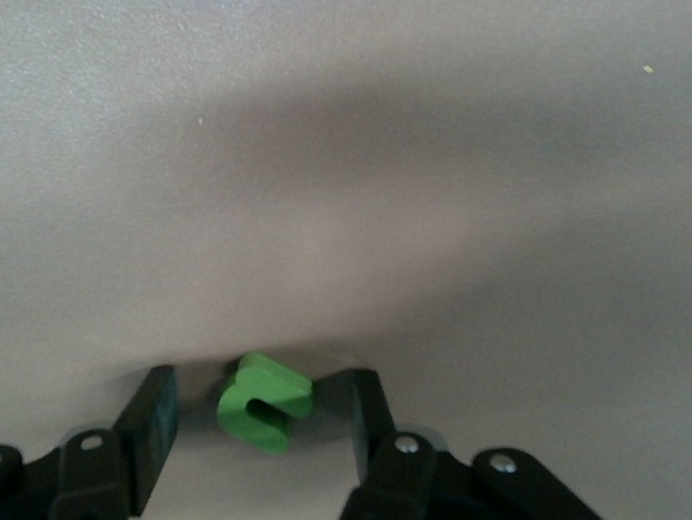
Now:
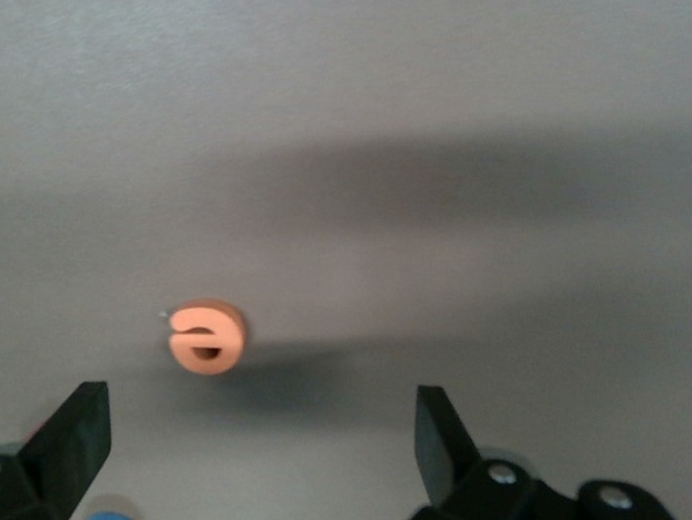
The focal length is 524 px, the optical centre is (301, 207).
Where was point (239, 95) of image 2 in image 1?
[75, 335]
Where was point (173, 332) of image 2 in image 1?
out of view
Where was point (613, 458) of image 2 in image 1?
out of view
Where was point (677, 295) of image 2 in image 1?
[581, 469]
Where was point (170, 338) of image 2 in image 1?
out of view
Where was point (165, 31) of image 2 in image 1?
out of view
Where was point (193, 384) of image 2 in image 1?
out of view
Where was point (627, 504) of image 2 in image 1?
on the gripper
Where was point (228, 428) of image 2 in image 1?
out of view
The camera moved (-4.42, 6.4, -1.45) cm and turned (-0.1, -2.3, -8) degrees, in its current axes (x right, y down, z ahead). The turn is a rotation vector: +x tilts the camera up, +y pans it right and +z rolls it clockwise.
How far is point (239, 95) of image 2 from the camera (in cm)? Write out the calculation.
Match in image 1: (75, 335)
Lens distortion: small
Without the rotation = (75, 335) rotated by (0.1, 2.3, 8) degrees = (84, 301)
Shift in y = 301 − 95 = 206 px
Pixels from centre = 301 − 207 = 94 px
Depth = (focal length × move down − pixels from centre × move ahead) ÷ shift = (524 × 6.4 − 94 × (-1.45)) ÷ 206 = (3353.6 − (-136.3)) ÷ 206 = 3489.9 ÷ 206 = 16.9 cm
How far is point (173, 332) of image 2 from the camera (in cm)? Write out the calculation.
Match in image 1: out of view, so can't triangulate
Depth by eye ≈ 18.3 cm
